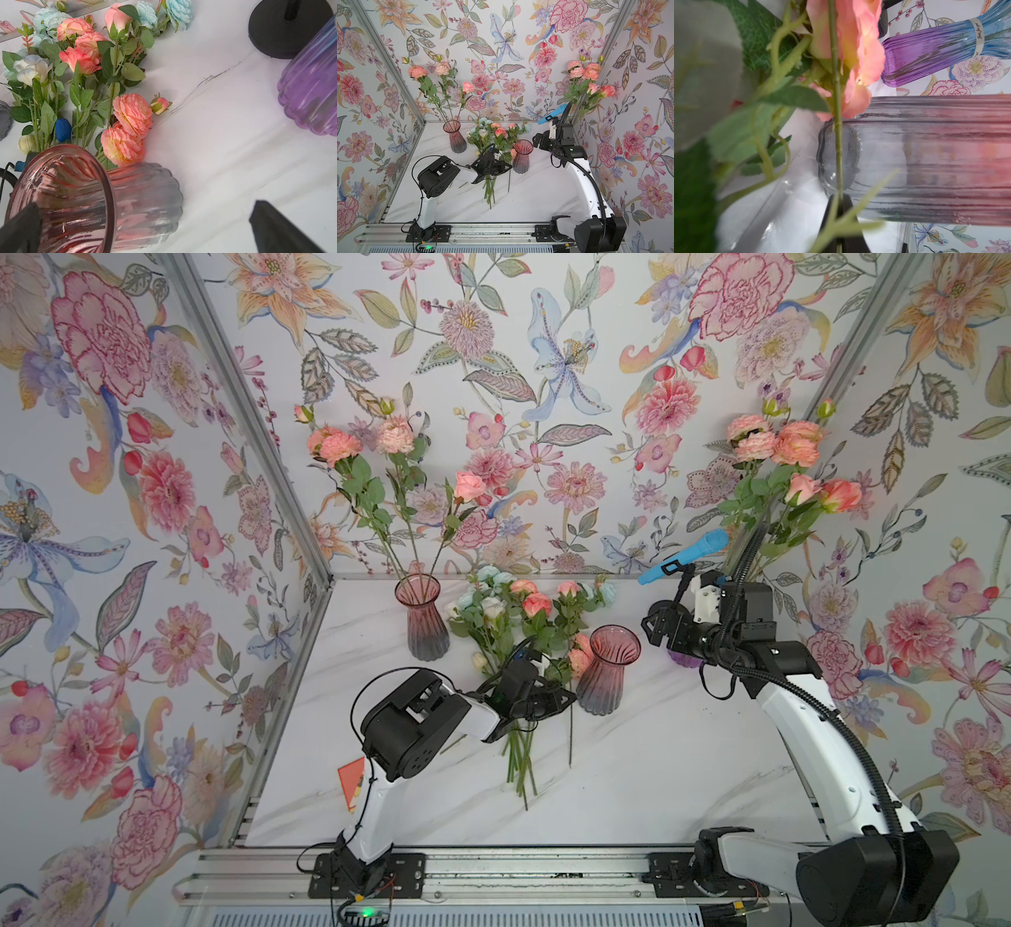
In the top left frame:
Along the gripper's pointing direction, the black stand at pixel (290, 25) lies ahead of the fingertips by 0.277 m.
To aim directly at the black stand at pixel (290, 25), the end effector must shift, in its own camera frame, up.
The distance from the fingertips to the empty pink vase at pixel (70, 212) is 0.120 m.
